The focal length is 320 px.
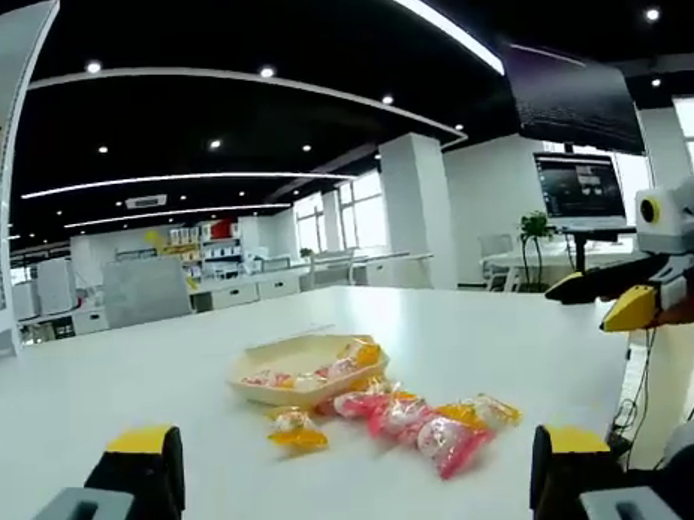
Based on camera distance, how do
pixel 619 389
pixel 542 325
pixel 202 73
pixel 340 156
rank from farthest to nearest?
pixel 340 156 → pixel 202 73 → pixel 542 325 → pixel 619 389

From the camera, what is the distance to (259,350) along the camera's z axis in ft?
1.474

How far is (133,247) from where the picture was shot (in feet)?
18.399

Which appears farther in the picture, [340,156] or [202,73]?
[340,156]

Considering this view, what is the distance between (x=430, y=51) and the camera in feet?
8.821

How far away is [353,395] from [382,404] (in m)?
0.033

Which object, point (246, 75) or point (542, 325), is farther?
point (246, 75)

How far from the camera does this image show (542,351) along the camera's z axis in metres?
0.363

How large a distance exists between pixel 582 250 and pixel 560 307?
0.452 meters

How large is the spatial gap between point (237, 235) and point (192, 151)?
1994mm

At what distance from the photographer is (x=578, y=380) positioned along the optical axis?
26.0cm

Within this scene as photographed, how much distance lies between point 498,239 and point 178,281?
3.349 metres

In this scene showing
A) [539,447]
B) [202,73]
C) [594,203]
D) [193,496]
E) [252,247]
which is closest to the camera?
[539,447]

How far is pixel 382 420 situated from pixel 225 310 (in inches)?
38.20

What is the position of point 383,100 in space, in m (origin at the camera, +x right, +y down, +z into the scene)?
(0.432, -1.956, 3.520)

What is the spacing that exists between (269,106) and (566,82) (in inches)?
139.15

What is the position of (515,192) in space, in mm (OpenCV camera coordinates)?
(2556, -1074, 4287)

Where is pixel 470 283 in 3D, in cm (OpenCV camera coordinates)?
(201.8, 36.5, 490.8)

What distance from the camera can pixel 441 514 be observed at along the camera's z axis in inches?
5.50

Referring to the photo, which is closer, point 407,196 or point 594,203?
point 594,203

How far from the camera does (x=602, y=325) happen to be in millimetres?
165

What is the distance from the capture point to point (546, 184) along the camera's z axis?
81.3cm

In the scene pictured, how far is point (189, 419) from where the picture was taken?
29.3cm
